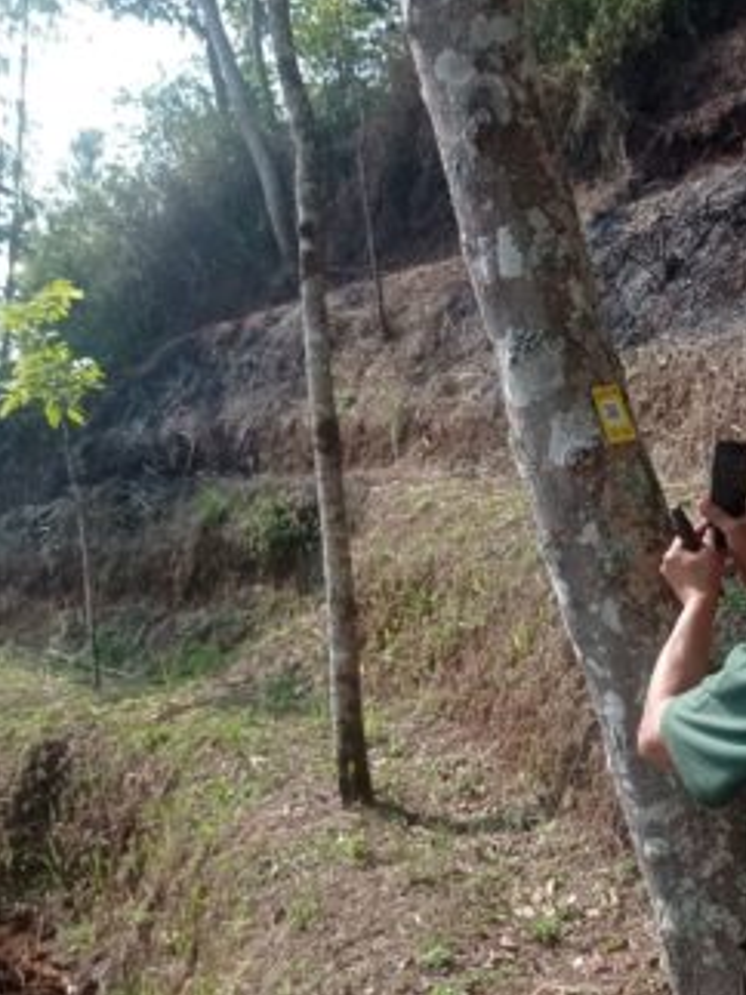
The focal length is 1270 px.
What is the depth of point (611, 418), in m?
2.723
